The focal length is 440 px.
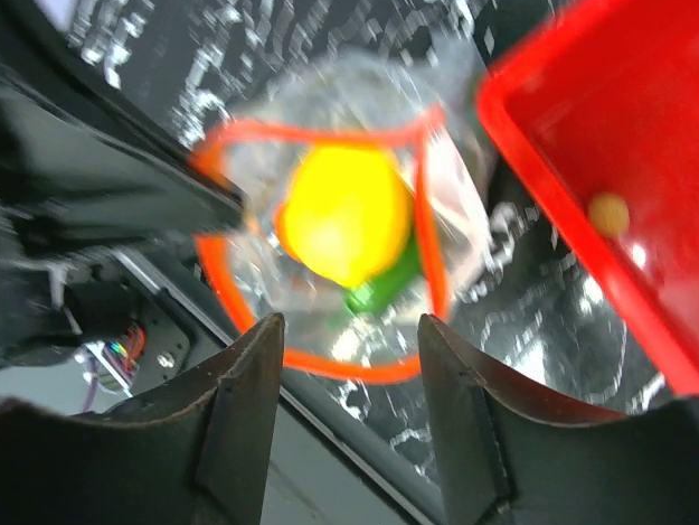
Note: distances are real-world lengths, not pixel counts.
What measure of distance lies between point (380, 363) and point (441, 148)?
0.20 metres

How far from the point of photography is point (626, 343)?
0.875ft

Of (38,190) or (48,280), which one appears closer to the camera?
(38,190)

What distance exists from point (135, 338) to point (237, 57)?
29.7 centimetres

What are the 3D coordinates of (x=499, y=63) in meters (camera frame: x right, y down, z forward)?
(0.102, -0.136, 0.296)

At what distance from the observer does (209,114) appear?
41.4 cm

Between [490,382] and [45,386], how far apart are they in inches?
24.88

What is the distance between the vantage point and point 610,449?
0.04 metres

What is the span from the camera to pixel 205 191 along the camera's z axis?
0.17 metres

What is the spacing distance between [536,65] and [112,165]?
19.6cm

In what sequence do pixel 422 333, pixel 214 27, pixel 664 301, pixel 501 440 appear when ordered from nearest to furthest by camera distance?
1. pixel 501 440
2. pixel 422 333
3. pixel 664 301
4. pixel 214 27

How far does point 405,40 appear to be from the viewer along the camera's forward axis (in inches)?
12.82

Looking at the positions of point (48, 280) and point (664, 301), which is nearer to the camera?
point (664, 301)

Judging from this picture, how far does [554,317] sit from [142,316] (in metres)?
0.39

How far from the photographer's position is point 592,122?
0.27 m

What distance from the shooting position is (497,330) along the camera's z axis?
302mm

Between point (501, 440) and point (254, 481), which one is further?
point (254, 481)

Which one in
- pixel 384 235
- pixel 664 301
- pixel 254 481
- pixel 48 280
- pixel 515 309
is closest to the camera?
pixel 254 481

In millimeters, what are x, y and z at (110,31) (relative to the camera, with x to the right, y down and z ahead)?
(-258, -248, 473)

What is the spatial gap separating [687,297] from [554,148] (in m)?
0.12

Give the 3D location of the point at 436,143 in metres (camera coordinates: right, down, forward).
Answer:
(0.039, -0.053, 0.197)

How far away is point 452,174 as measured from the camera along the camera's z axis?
0.656 feet

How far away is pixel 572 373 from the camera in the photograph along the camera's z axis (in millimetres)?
281
